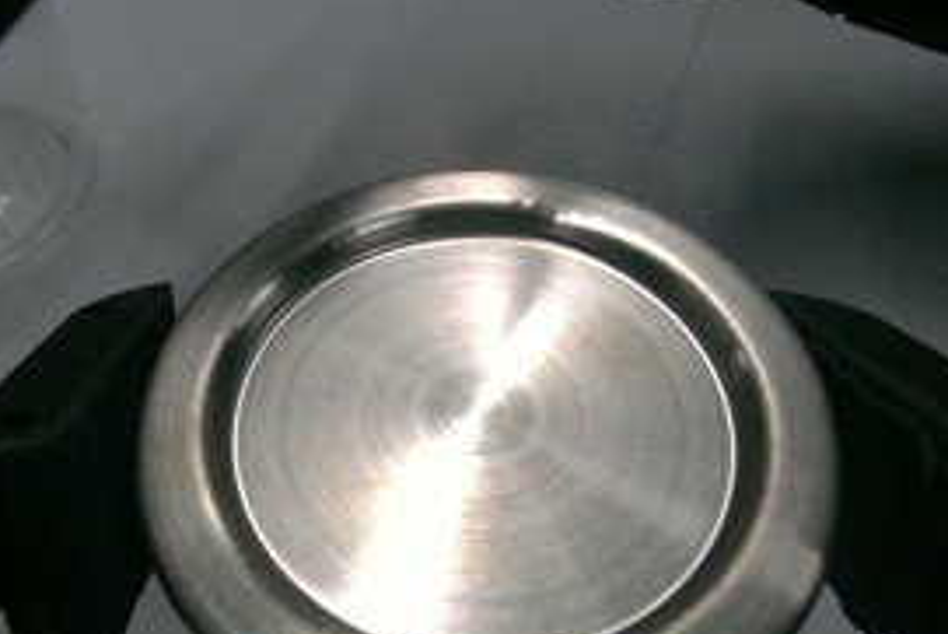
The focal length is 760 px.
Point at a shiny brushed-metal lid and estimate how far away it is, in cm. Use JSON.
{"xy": [487, 436], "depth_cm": 8.1}
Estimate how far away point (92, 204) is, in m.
0.227
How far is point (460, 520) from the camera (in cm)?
7.6
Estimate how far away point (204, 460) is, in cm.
7.8
